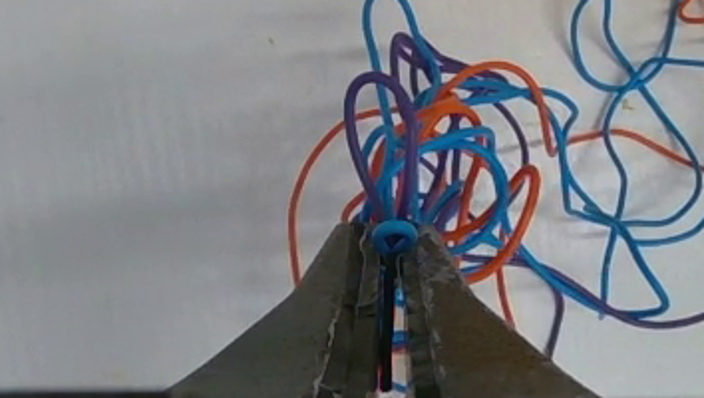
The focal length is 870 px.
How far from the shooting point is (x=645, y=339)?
0.27 m

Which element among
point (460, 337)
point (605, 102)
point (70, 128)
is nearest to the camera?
point (460, 337)

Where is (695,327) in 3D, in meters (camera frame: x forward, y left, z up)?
(0.273, -0.110, -0.041)

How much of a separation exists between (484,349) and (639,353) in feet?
0.65

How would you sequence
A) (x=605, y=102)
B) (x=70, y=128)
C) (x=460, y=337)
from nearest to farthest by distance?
(x=460, y=337) < (x=70, y=128) < (x=605, y=102)

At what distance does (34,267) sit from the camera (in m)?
0.25

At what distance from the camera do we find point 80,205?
24.7 centimetres

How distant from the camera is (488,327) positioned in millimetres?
97

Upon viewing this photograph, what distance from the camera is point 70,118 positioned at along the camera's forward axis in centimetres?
24.6

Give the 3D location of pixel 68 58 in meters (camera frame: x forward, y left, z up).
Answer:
(0.245, 0.079, 0.040)

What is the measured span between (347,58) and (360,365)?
0.17 m

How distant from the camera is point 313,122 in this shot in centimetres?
25.5

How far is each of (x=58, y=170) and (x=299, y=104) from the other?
0.07 meters

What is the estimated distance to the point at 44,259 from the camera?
0.25m

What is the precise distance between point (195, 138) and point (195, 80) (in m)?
0.02

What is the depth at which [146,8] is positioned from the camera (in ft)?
0.81

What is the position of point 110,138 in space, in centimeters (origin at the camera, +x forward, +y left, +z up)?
(24.7, 6.8, 1.7)

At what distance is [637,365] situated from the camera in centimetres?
27.1

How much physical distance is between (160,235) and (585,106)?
13.4cm

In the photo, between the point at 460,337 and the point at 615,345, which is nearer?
the point at 460,337

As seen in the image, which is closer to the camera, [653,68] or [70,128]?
[70,128]

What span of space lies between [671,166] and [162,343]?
165 mm
